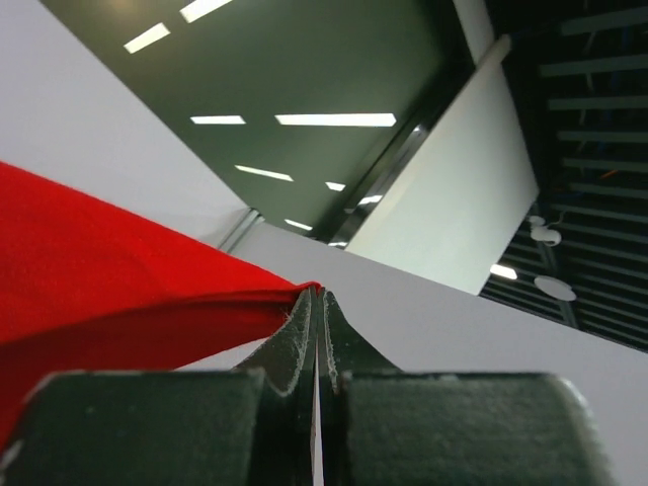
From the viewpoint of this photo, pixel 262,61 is 108.5 cm away.
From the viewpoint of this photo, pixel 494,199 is 151.5 cm away.
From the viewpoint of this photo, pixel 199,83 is 102.6 cm away.
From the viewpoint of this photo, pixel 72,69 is 56.7 cm away.
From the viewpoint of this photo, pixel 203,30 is 98.7 cm away.
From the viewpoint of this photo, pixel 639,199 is 139.7 cm away.
